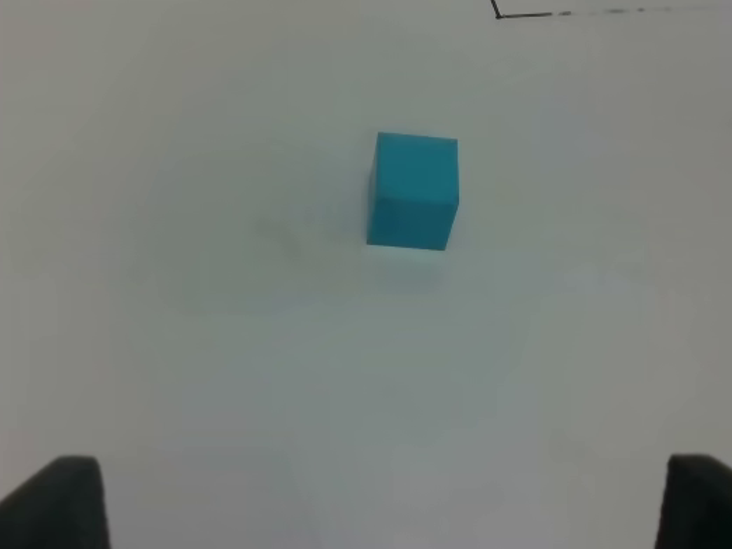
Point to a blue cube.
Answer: (414,189)
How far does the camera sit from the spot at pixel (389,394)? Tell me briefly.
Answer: The camera is 38.2cm from the spot at pixel (389,394).
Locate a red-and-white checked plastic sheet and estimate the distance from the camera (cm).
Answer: The camera can't see the red-and-white checked plastic sheet from here.
